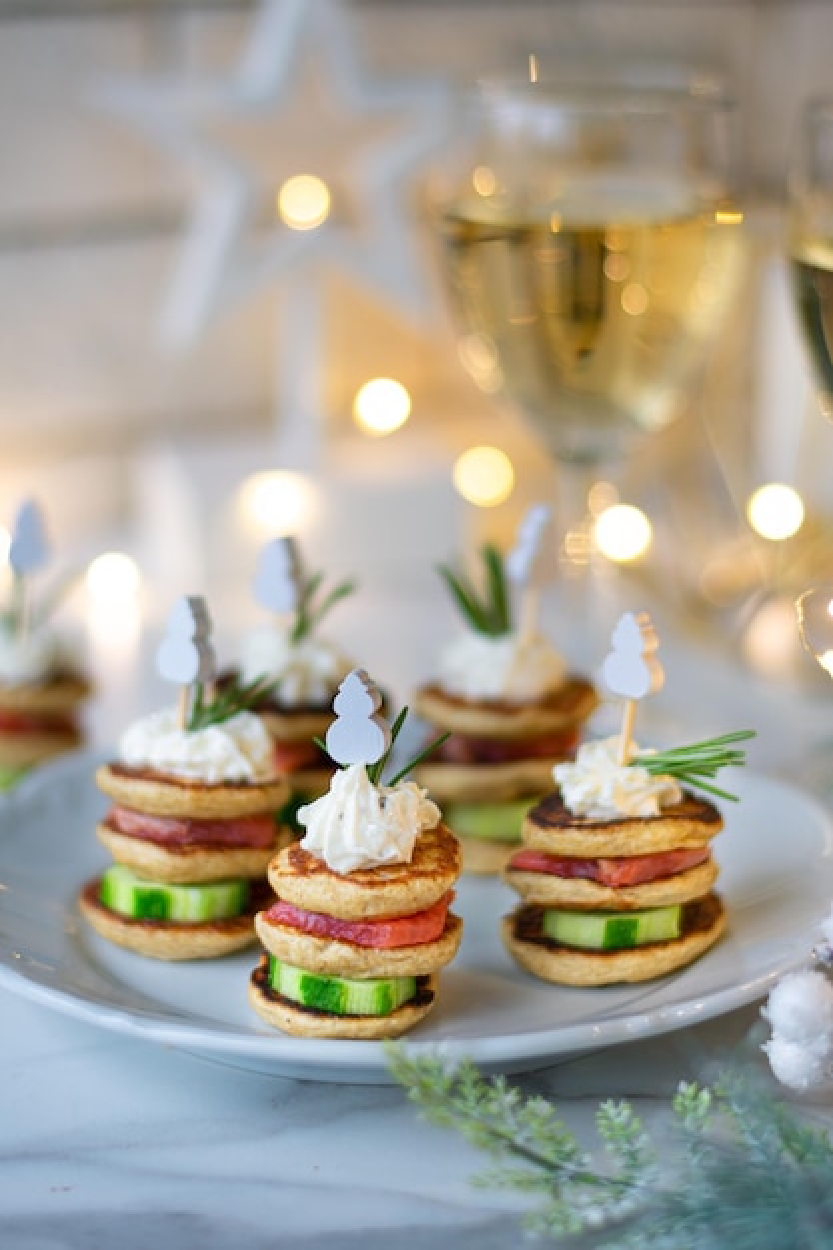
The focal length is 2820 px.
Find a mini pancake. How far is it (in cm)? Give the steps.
Location: (612, 961)
Edges: (512, 955), (716, 941)
Apparent size = sqrt((716 - 512)**2 + (955 - 941)**2) = 204 px
Real size ~ 4.2 cm
Depth = focal length * real size / apparent size = 2820 * 4.2 / 204 = 58.1 cm
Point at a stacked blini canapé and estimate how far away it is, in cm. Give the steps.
Location: (358, 905)
Edges: (338, 1037), (366, 677)
Apparent size = sqrt((366 - 338)**2 + (1037 - 677)**2) = 361 px
Real size ~ 7.0 cm
Depth = focal length * real size / apparent size = 2820 * 7.0 / 361 = 54.7 cm
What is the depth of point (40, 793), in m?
0.663
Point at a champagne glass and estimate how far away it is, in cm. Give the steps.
Location: (586, 264)
Edges: (582, 631), (590, 88)
Apparent size = sqrt((590 - 582)**2 + (631 - 88)**2) = 543 px
Real size ~ 14.6 cm
Depth = focal length * real size / apparent size = 2820 * 14.6 / 543 = 75.8 cm
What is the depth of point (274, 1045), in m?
0.532
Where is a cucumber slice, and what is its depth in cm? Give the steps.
Location: (172, 897)
Edges: (100, 891), (246, 903)
Apparent size = sqrt((246 - 100)**2 + (903 - 891)**2) = 146 px
Real size ~ 3.1 cm
Depth = focal length * real size / apparent size = 2820 * 3.1 / 146 = 59.9 cm
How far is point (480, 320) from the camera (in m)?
0.767
